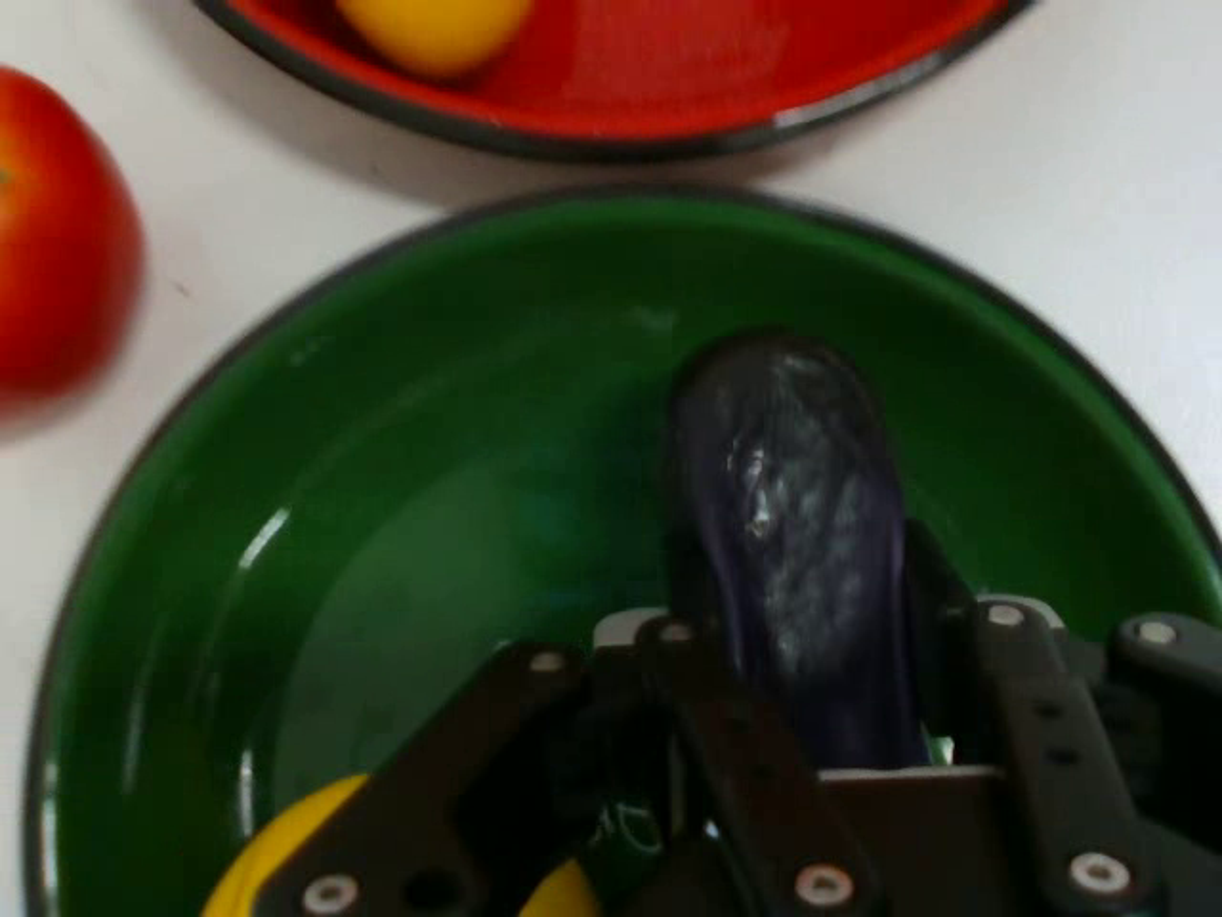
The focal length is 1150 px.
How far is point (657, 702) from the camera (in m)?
0.135
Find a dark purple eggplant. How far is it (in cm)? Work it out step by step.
Position in the image: (793, 533)
Endpoints: (710, 569), (903, 541)
Span in the image = sqrt((903 - 710)^2 + (569 - 541)^2) = 195 px
True span ≈ 3.1 cm
Distance = focal length * true span / span in the image = 1150 * 3.1 / 195 = 18.3 cm
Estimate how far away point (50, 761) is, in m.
0.206
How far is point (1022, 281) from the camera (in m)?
0.247
